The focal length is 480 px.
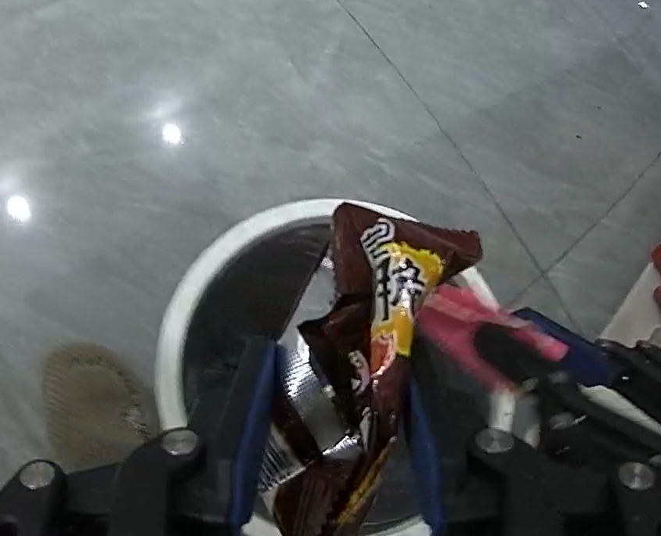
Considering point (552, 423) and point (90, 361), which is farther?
point (90, 361)

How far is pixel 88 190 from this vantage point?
1.820 ft

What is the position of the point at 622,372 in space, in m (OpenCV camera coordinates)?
(0.129, 0.049, 0.182)

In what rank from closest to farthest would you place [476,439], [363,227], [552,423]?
[476,439] < [363,227] < [552,423]

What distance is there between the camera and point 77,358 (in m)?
0.450

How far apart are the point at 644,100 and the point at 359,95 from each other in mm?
846

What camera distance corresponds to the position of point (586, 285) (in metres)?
0.748

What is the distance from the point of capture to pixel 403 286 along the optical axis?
0.371 feet

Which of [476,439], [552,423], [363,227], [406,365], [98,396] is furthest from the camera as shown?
[98,396]

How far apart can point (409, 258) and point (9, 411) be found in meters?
0.541

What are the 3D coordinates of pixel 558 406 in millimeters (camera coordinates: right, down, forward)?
(81, 51, 155)

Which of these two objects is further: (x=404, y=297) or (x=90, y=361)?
(x=90, y=361)

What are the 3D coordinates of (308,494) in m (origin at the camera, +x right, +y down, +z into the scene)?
(-0.005, 0.054, 0.105)

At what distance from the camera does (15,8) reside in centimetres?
59.2

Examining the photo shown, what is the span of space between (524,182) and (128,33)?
0.701 m

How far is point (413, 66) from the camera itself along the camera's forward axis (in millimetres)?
779

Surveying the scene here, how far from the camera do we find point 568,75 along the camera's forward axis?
0.922m

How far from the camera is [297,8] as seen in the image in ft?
2.455

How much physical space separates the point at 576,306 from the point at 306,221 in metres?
0.585

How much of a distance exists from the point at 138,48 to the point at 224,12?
16.3cm

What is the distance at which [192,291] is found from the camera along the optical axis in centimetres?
29.5

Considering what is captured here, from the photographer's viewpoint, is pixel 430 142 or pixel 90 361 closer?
pixel 90 361

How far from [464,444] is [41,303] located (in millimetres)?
555
